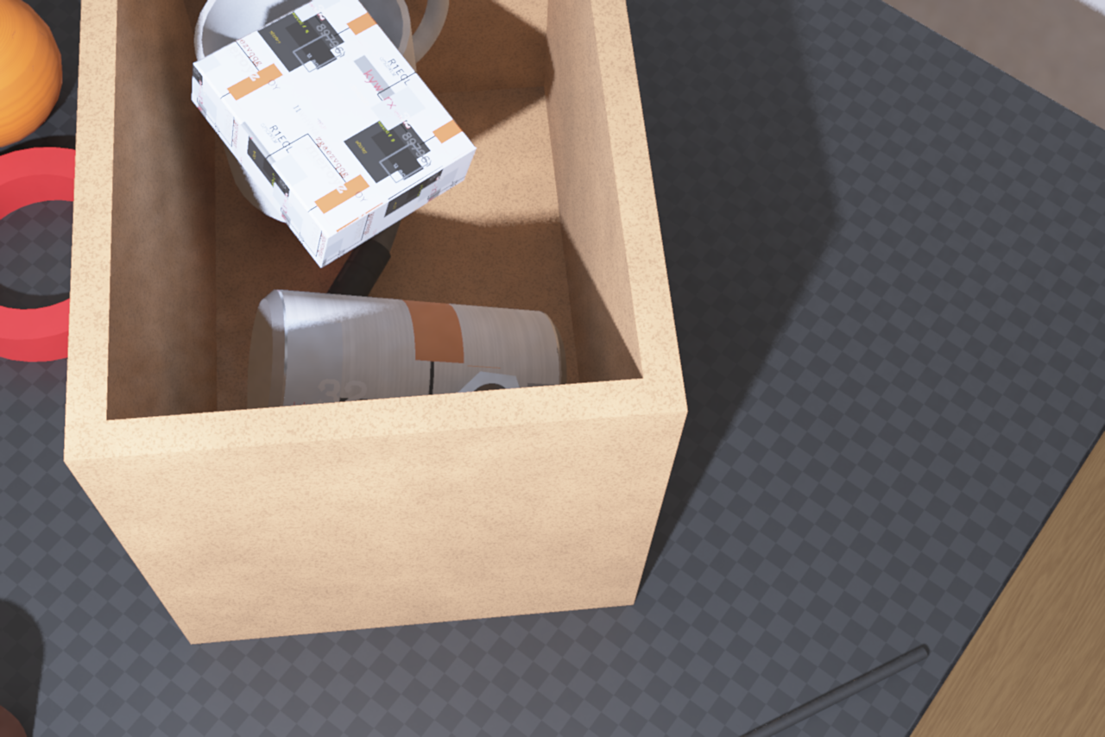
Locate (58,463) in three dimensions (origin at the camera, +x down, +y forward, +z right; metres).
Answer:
(0.045, 0.715, -0.233)

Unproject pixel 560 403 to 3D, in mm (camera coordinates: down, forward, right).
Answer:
(11, 495, 3)

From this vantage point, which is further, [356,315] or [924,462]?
[924,462]

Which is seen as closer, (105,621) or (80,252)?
(80,252)

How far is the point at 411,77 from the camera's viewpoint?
599 millimetres

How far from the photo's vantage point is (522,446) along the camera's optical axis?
1.670 feet

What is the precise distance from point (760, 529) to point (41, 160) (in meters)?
0.398

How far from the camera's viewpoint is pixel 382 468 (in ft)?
1.686

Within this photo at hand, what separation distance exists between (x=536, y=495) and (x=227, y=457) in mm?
118

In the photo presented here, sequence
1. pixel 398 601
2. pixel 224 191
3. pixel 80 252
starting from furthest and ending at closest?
pixel 224 191 → pixel 398 601 → pixel 80 252

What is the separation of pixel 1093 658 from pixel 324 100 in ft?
4.219

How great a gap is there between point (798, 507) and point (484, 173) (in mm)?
237

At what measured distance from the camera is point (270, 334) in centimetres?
59.4

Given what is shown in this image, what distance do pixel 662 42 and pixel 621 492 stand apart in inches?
13.94

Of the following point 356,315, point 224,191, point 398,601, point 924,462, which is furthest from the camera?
point 224,191

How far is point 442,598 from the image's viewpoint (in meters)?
0.656

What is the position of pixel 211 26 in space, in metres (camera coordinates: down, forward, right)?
(-0.148, 0.657, -0.147)

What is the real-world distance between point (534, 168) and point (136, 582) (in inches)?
11.33

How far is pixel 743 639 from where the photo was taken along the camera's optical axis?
27.14 inches

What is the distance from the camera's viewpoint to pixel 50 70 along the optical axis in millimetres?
756

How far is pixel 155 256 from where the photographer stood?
597 mm

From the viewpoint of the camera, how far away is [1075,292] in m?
0.772
